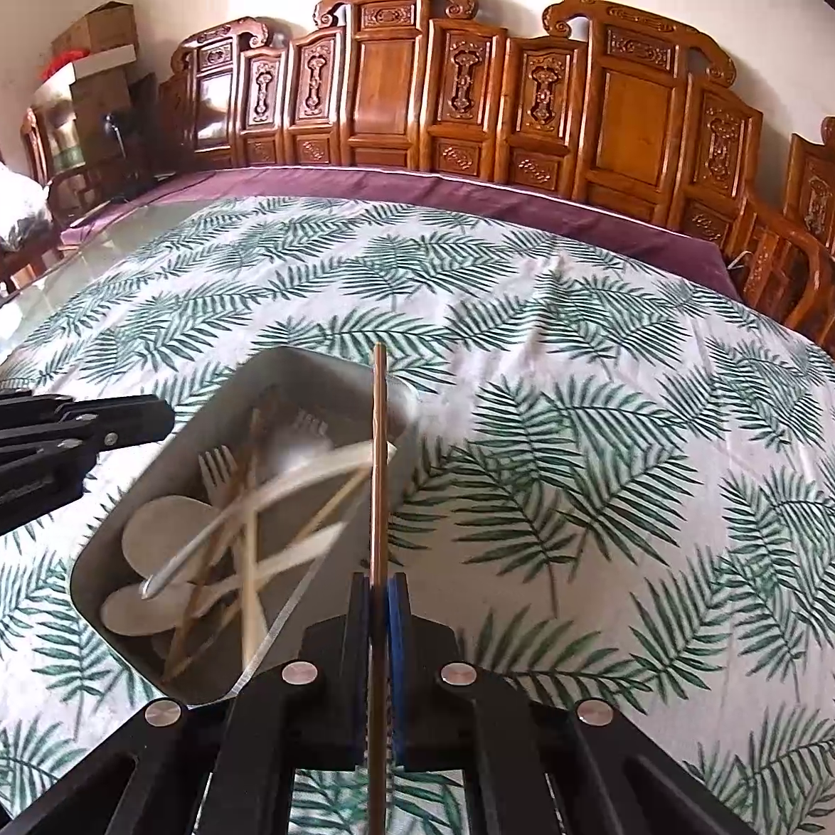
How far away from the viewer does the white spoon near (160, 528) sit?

22.9 cm

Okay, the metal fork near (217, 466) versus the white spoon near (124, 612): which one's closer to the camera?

The white spoon

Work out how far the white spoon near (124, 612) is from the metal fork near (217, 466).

10.8 cm

